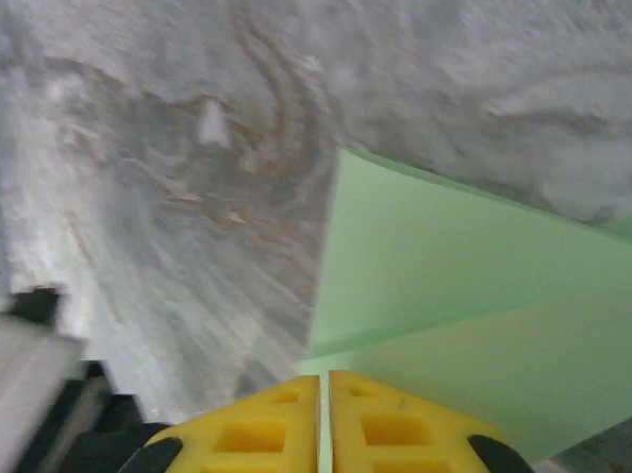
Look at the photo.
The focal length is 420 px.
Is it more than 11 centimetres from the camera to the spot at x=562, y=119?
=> No
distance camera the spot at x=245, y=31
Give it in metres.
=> 0.142 metres
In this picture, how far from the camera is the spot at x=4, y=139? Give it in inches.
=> 19.2 inches
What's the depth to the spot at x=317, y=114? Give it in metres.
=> 0.122 metres
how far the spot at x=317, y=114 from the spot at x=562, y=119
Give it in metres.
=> 0.066 metres
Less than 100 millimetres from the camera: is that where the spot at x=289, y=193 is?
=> No
